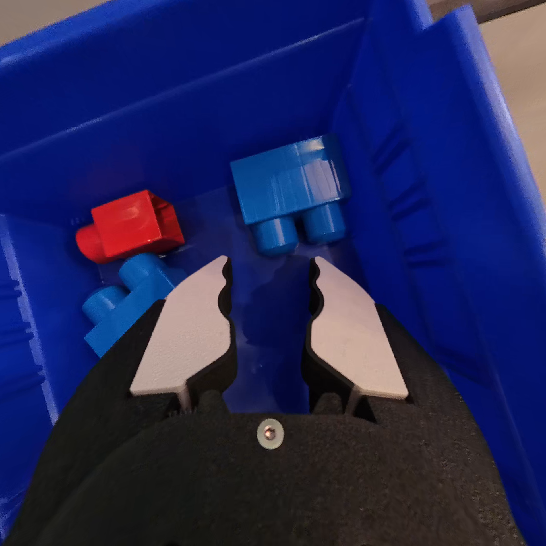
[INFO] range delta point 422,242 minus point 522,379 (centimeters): 2.4
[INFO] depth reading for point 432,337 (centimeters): 10.8
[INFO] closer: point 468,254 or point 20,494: point 468,254
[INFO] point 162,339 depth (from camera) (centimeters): 7.5
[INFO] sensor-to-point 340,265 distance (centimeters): 16.0
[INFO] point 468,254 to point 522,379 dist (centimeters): 4.2
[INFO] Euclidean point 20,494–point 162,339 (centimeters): 11.0
